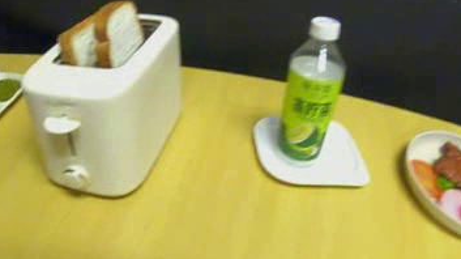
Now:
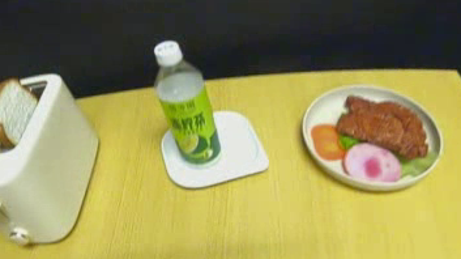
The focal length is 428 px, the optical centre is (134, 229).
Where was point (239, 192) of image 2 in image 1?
[332, 201]
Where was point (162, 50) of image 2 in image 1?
[320, 22]
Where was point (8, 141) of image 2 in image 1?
[107, 61]
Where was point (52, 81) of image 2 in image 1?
[168, 23]
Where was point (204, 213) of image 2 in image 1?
[293, 211]
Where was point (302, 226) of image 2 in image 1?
[393, 250]
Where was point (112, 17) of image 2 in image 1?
out of view
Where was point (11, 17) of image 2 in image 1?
out of view
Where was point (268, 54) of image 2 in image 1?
[369, 80]
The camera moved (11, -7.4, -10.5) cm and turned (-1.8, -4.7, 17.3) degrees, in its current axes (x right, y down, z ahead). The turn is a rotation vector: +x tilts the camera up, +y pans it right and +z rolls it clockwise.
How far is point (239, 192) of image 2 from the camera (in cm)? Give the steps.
Match in image 1: (332, 201)
Lens distortion: too large to triangulate
Depth ≈ 56.2 cm
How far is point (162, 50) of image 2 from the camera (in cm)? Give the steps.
Match in image 1: (320, 22)
Lens distortion: too large to triangulate
Depth ≈ 45.5 cm
